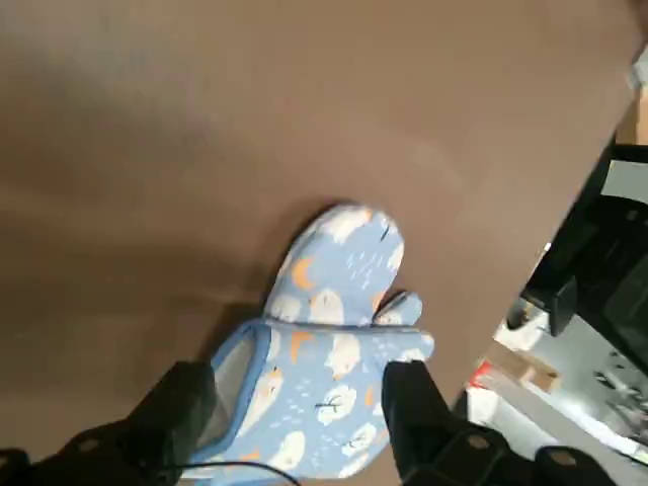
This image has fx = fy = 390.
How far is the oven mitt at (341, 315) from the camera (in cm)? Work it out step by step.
Physical size: about 20.8 cm
Opposite edges: (268, 464), (389, 219)
Size in pixels = sqrt((389 - 268)^2 + (464 - 219)^2) = 273 px
Distance = focal length * physical size / size in pixels = 390 * 20.8 / 273 = 29.7 cm
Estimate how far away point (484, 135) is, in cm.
34.9
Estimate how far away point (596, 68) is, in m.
0.406
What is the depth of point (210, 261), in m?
0.251
